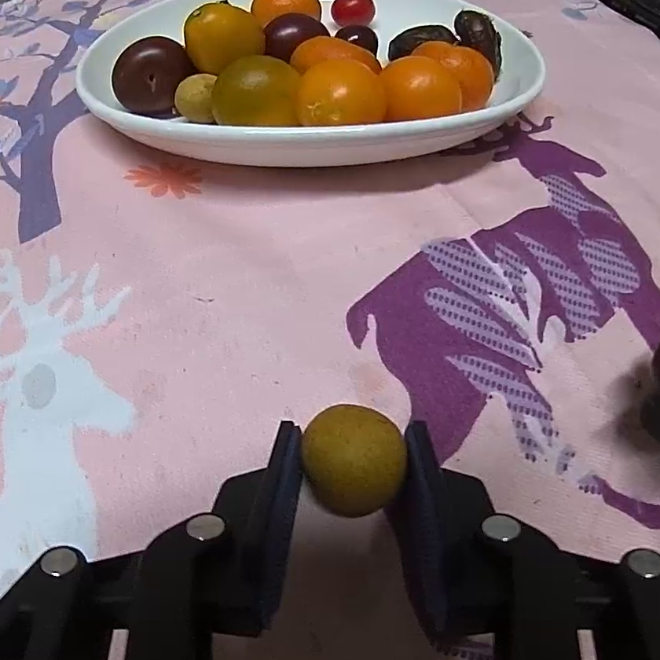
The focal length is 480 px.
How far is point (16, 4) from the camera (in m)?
0.387
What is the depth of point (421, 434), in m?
0.115
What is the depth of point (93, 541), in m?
0.106
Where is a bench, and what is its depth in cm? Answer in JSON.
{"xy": [216, 288], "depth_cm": 15.7}
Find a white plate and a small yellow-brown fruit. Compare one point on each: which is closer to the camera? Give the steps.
White plate: pixel (511, 37), depth ≈ 24.9 cm
Small yellow-brown fruit: pixel (353, 460), depth ≈ 10.7 cm
Compare the depths: 10.7 < 24.9
Closer: small yellow-brown fruit
